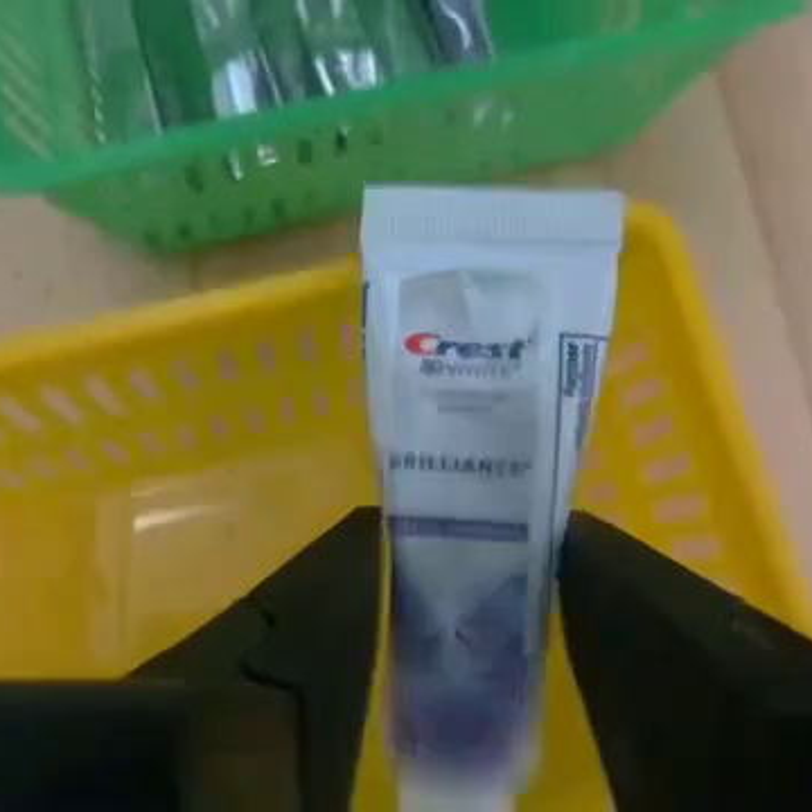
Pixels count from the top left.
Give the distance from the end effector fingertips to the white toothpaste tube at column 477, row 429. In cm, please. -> 2.5 centimetres
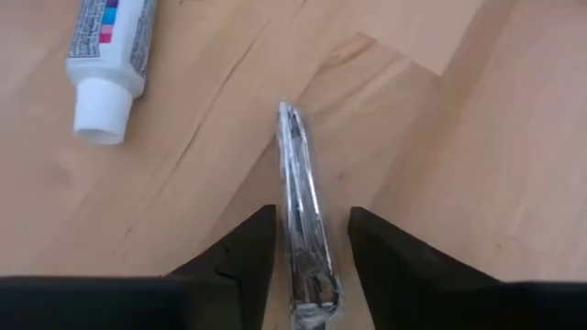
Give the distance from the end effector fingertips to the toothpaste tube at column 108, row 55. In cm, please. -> 9.0 centimetres
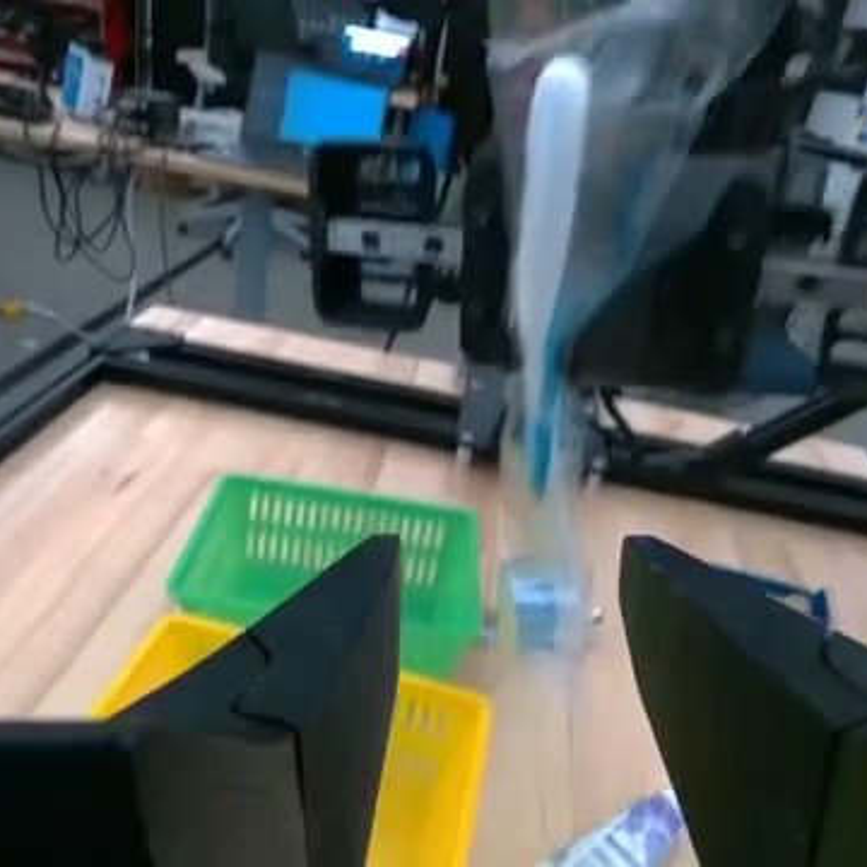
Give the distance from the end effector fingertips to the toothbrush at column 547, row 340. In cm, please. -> 5.6 centimetres
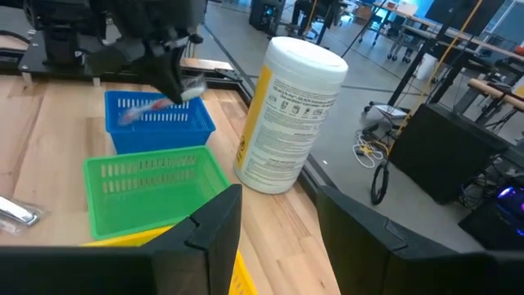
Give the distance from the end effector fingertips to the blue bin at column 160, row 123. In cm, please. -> 42.2 centimetres
